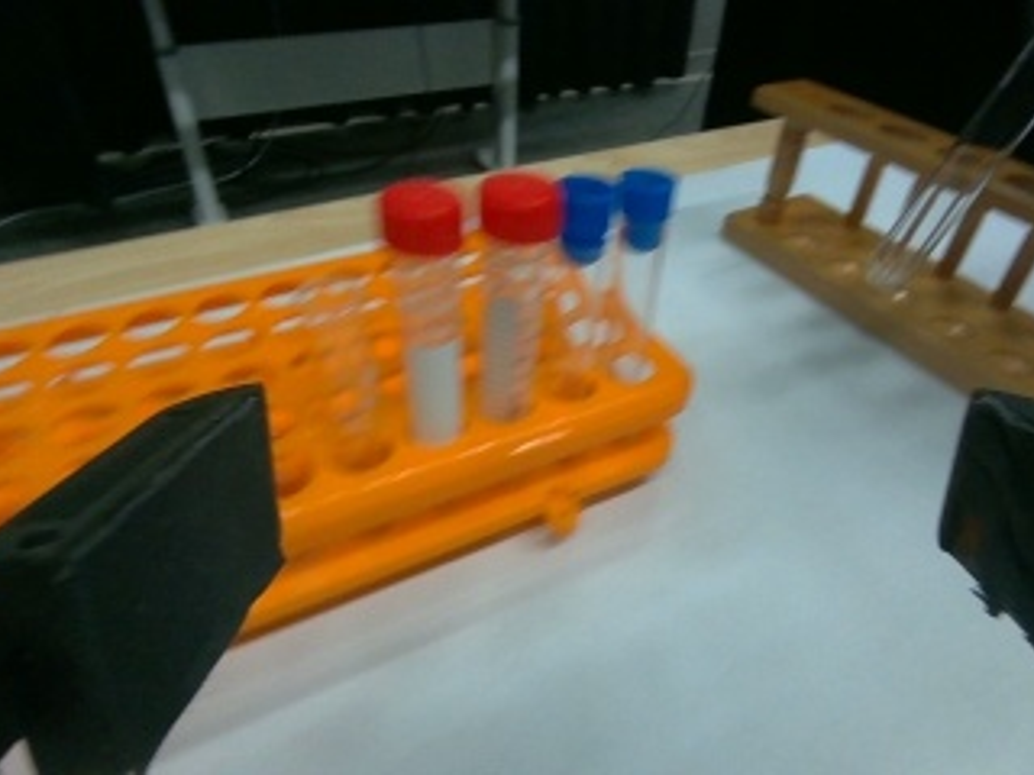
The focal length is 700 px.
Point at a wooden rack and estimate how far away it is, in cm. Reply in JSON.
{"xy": [954, 324], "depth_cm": 32.6}
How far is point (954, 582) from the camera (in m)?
0.232
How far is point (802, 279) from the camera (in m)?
0.365
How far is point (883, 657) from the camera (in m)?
0.210
